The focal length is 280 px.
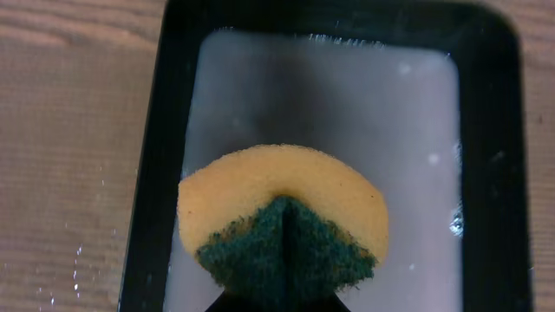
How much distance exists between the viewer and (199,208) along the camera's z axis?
0.063 m

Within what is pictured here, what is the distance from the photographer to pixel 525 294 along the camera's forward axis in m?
0.129

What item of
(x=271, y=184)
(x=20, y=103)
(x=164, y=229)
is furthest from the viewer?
(x=20, y=103)

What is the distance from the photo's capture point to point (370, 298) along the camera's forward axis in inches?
6.38

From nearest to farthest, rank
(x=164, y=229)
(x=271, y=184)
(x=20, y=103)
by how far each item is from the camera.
(x=271, y=184) → (x=164, y=229) → (x=20, y=103)

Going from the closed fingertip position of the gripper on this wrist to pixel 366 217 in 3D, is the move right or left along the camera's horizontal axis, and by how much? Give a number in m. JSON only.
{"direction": "right", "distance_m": 0.021}

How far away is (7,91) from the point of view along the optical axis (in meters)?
0.175

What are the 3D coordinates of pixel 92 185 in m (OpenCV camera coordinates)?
(-0.113, 0.018, 0.168)

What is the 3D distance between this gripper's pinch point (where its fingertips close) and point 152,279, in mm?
88

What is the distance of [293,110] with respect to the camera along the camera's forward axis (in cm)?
17.8

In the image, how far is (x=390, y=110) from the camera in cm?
18.0

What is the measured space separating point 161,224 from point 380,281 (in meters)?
0.128

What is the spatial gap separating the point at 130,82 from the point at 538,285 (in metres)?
0.283

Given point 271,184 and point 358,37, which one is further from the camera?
point 358,37

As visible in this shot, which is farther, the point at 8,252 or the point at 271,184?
the point at 8,252

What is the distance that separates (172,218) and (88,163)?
0.210ft

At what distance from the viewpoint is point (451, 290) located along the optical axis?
0.536ft

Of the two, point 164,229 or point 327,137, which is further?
point 327,137

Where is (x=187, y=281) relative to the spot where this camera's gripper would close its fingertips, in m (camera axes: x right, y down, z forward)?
(-0.052, 0.038, 0.065)

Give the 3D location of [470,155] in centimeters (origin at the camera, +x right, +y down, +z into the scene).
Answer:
(11.5, -0.1, 16.9)

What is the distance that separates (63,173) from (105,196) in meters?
0.029

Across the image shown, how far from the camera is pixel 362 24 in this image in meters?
0.172

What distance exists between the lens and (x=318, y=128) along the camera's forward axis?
177 millimetres

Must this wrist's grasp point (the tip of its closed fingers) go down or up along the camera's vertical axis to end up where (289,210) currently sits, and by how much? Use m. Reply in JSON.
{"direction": "up", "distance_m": 0.022}

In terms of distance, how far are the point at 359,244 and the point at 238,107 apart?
0.132 meters

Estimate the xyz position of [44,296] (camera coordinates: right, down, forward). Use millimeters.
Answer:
(-133, 80, 158)

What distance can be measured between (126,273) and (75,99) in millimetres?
120
